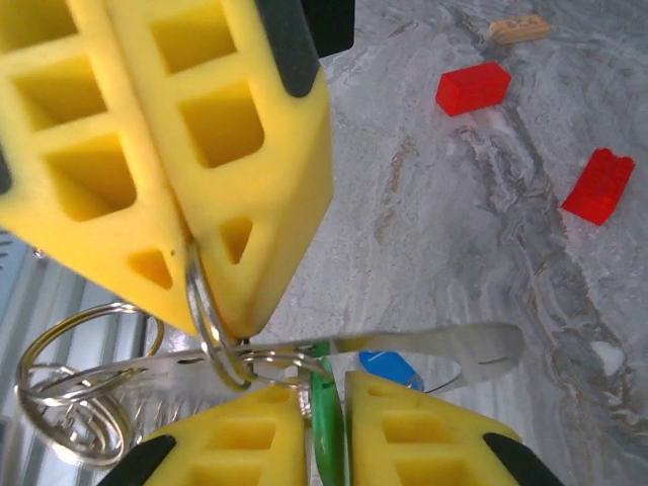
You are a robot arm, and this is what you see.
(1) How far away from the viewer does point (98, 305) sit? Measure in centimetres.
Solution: 26.9
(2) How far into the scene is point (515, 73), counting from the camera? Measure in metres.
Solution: 0.422
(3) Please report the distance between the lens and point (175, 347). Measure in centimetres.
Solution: 25.1
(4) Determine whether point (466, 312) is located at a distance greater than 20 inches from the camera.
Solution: no
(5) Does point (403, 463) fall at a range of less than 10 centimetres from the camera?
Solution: yes
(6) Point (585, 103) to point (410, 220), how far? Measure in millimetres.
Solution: 244
